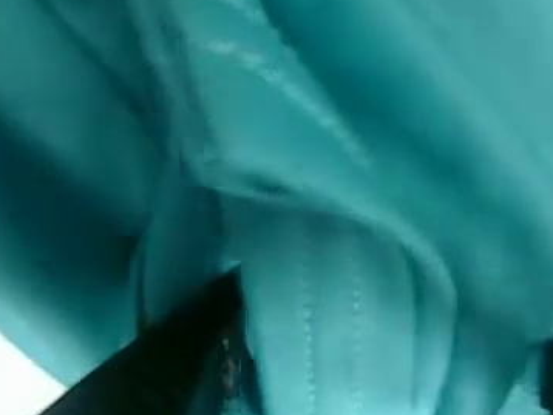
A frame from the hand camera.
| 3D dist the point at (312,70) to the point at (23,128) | 4.8 cm |
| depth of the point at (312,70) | 10.7 cm |
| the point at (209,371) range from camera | 10.9 cm |
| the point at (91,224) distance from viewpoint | 12.1 cm |
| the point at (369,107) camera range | 10.9 cm |
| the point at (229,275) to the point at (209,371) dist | 1.9 cm |
